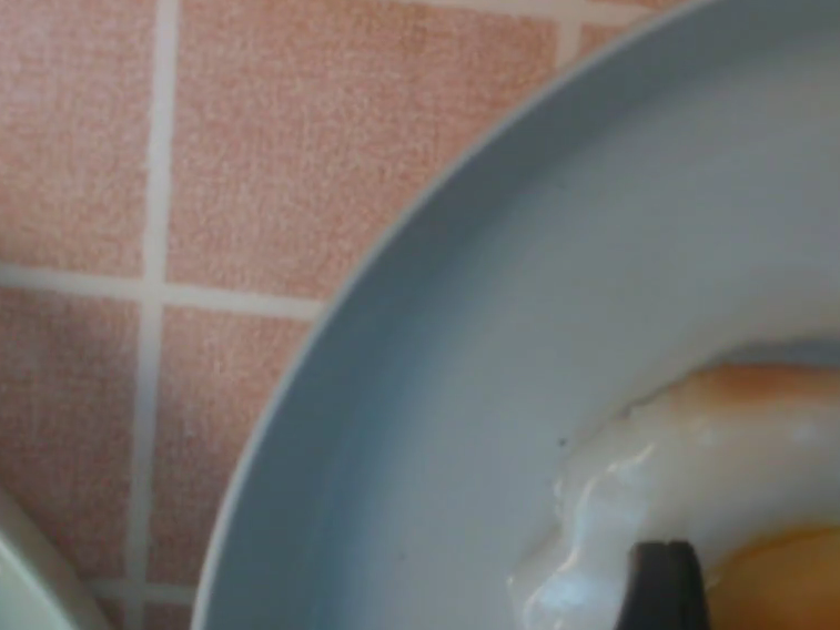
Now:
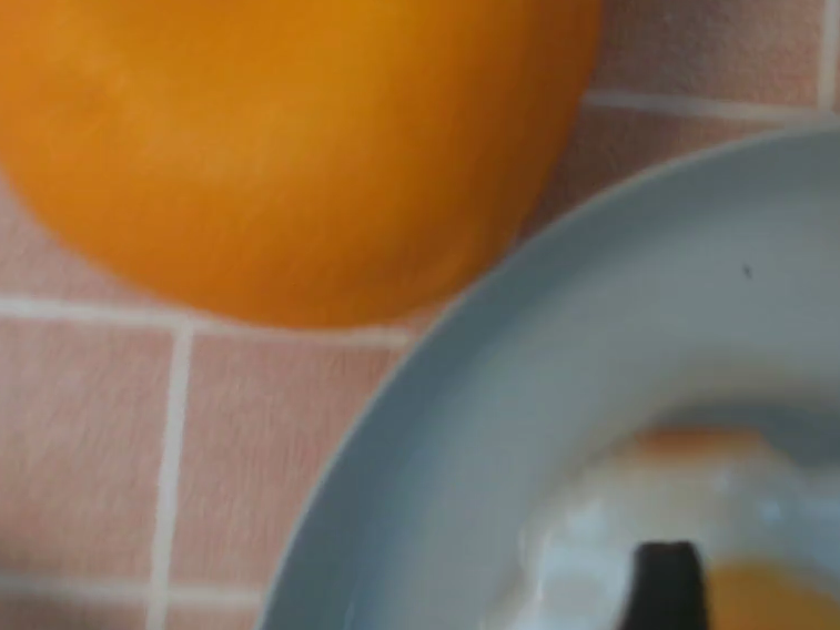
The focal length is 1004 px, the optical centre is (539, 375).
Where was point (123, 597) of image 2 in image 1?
[112, 292]
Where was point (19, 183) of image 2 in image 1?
out of view
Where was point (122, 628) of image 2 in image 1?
[112, 327]
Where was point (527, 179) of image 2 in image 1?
out of view
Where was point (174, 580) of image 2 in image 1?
[171, 277]
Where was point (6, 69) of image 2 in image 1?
out of view
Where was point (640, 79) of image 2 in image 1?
out of view
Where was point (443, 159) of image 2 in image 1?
out of view
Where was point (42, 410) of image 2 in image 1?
[5, 66]
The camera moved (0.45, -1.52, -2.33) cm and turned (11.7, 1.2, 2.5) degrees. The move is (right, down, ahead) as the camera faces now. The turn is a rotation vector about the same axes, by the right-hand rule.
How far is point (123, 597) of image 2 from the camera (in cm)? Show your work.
In image 1: (112, 292)
Lens distortion: small
With the camera's turn undone = (112, 292) rotated by (-11.7, -1.2, -2.5) degrees = (86, 518)
Parallax in y = 518 − 597 = -79 px
Pixels from centre = 518 − 375 = 143 px
Depth = (focal length × move down − pixels from centre × move ahead) / parallax = (1004 × (-1.52) − 143 × (-2.33)) / (-79) = (-1526.08 − (-333.19)) / (-79) = -1192.89 / (-79) = 15.1 cm
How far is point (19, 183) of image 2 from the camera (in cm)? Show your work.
In image 1: out of view, so can't triangulate
Estimated depth ≈ 11.4 cm
